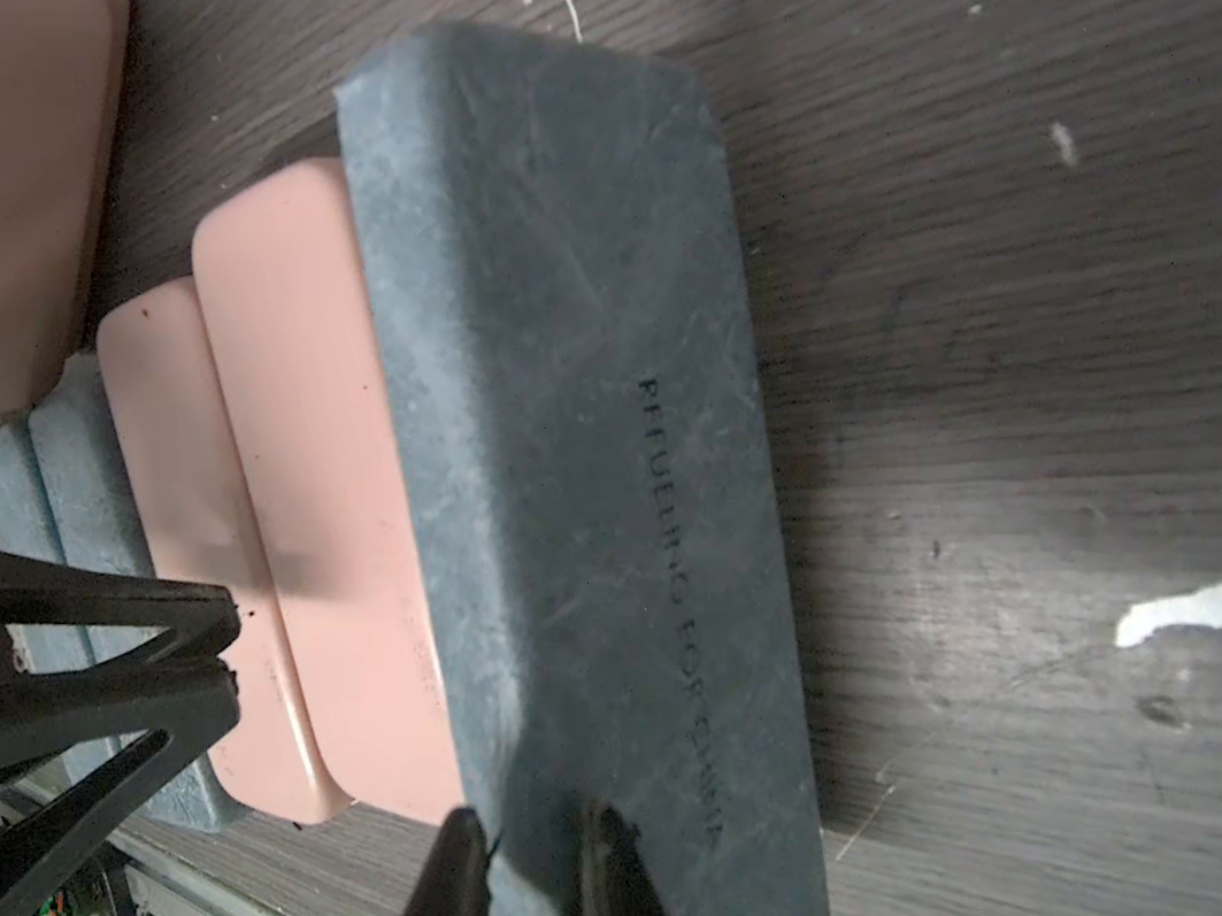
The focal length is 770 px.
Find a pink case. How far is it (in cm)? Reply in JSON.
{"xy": [278, 238], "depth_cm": 19.1}
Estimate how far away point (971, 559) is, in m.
0.140
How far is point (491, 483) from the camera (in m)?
0.088
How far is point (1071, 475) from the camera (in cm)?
12.8
